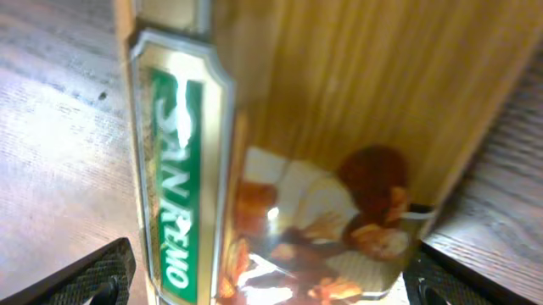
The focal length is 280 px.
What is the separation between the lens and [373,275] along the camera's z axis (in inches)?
2.61

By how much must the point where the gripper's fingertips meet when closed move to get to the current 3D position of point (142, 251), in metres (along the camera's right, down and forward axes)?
(-0.062, 0.014, 0.038)

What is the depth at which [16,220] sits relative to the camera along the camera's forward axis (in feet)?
0.481

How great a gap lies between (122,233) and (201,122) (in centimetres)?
10.6

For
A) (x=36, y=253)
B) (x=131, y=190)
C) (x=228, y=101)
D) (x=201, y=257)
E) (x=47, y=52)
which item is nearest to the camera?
(x=228, y=101)

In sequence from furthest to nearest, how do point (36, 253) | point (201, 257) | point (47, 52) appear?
1. point (36, 253)
2. point (47, 52)
3. point (201, 257)

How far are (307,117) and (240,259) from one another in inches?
1.53

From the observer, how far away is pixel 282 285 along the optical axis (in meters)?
0.068

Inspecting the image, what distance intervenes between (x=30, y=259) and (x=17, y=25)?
14.0 centimetres

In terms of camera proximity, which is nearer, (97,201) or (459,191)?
(459,191)

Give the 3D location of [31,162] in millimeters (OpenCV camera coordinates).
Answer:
(-107, 5, 122)

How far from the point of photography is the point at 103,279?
7.8 centimetres

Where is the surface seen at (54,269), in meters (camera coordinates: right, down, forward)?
(-0.127, 0.070, 0.161)

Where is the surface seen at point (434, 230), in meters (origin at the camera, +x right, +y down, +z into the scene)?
(0.055, 0.026, 0.090)

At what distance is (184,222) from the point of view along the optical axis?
0.065m

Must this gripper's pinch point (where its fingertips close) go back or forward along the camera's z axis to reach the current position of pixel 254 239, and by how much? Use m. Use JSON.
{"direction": "back", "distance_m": 0.033}

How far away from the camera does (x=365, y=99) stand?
47mm

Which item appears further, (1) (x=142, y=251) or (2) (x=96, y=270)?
(1) (x=142, y=251)

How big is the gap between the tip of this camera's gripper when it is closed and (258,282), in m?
0.026

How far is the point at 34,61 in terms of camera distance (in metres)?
0.098

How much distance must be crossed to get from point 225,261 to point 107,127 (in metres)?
0.072

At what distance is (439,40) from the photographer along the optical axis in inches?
1.69

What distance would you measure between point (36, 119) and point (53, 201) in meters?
0.044

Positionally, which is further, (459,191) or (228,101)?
(459,191)

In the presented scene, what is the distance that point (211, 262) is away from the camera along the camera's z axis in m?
0.069

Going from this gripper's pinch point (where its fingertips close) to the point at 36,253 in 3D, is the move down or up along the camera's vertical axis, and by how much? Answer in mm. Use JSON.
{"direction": "down", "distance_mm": 24}
